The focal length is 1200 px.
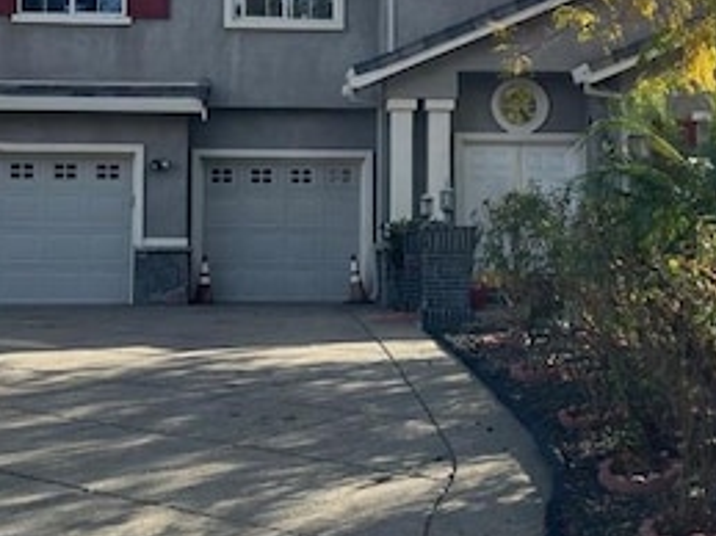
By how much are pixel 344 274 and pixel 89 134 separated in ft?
13.6

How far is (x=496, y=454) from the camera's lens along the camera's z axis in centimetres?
742

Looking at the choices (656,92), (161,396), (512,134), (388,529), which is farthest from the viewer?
(512,134)

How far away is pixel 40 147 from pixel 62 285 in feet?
6.45

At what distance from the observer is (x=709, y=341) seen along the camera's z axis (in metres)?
5.32

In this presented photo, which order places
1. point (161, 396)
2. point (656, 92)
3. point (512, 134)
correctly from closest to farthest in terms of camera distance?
point (656, 92)
point (161, 396)
point (512, 134)

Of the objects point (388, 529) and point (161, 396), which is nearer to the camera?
point (388, 529)

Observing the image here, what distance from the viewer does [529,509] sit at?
6360mm

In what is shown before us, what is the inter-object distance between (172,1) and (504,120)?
508 cm

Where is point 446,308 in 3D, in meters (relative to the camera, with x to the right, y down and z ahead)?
(0.91, 0.40, 12.46)

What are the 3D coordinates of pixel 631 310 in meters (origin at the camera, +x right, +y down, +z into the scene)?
(1.30, 0.20, 5.77)

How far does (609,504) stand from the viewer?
20.5 feet

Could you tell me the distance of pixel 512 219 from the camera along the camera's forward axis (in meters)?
9.02

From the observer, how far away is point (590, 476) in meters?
6.78

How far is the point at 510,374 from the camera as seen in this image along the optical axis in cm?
965

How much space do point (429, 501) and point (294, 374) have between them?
12.1ft

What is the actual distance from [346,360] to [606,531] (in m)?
5.13

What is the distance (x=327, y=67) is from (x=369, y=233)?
2.48 m

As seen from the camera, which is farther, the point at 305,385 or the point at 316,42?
the point at 316,42

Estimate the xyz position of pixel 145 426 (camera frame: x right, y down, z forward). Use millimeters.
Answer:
(-1422, 1052, 8102)

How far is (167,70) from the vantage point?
1712 centimetres

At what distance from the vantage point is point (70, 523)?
610 cm

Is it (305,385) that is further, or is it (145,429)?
(305,385)
